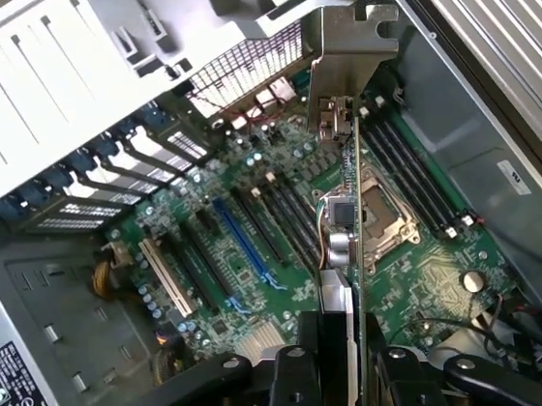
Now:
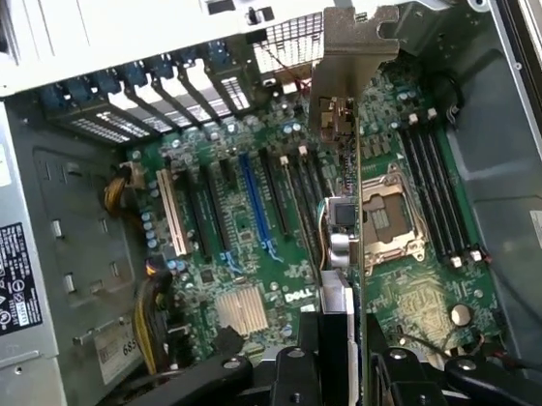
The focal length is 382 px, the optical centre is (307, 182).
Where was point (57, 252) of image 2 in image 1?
[58, 357]
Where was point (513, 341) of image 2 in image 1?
[532, 289]
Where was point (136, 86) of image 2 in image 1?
[88, 172]
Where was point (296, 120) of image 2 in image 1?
[256, 150]
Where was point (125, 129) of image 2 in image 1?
[94, 213]
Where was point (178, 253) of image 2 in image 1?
[185, 314]
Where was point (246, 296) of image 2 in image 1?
[263, 333]
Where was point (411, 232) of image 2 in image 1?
[400, 218]
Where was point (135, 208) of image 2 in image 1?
[129, 285]
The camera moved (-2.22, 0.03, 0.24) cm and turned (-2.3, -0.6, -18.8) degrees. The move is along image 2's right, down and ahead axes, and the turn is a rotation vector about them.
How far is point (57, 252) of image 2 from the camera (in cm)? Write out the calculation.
In image 1: (58, 357)
Lens distortion: small
Without the rotation = (58, 357) rotated by (2.3, 0.6, 18.8) degrees = (27, 251)
Shift in x = 27 - 57 = -30 px
Pixels from centre = 27 - 307 = -280 px
Depth = (focal length * move right - pixels from centre * move ahead) / shift = (382 * (-2.22) - (-280) * 0.24) / (-30) = (-848.04 - (-67.2)) / (-30) = -780.84 / (-30) = 26.0 cm
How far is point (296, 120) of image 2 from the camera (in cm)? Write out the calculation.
In image 1: (256, 150)
Lens distortion: small
Without the rotation = (256, 150) rotated by (2.3, 0.6, 18.8) degrees = (275, 121)
Shift in x = 275 - 296 = -21 px
Pixels from centre = 275 - 307 = -32 px
Depth = (focal length * move right - pixels from centre * move ahead) / shift = (382 * (-2.22) - (-32) * 0.24) / (-21) = (-848.04 - (-7.68)) / (-21) = -840.36 / (-21) = 40.0 cm
